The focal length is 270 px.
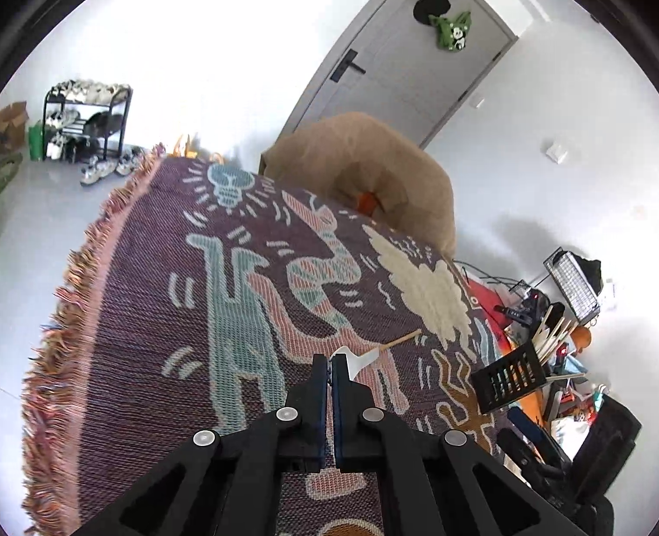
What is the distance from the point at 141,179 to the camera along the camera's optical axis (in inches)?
10.58

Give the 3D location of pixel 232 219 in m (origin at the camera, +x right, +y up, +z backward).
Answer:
(-0.120, 0.062, -0.313)

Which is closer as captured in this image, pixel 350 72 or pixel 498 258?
pixel 498 258

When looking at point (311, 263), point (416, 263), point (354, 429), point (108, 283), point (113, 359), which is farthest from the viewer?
point (416, 263)

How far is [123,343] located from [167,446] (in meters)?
0.085

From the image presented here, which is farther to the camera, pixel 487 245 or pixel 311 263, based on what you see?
pixel 487 245

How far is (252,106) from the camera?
1289 mm

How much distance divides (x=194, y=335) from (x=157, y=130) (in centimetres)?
168.3

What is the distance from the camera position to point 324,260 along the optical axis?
1.162 ft

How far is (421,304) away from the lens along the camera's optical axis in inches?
16.43

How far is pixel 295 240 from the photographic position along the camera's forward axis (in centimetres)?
35.2

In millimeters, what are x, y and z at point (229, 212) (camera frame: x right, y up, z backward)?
(-127, 72, -318)

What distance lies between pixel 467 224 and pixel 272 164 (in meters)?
1.006

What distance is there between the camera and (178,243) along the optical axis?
24.6cm

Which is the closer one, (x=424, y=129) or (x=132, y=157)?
(x=132, y=157)

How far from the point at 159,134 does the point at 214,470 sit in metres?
1.825

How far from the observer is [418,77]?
48.84 inches

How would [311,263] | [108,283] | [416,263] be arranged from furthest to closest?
[416,263] > [311,263] > [108,283]

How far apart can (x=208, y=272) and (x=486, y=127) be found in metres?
1.592

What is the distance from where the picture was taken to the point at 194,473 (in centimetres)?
4.4

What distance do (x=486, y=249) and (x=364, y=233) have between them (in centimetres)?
88.6

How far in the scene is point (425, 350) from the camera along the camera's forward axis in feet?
1.127

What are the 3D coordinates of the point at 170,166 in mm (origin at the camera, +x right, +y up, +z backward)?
(-226, 152, -313)
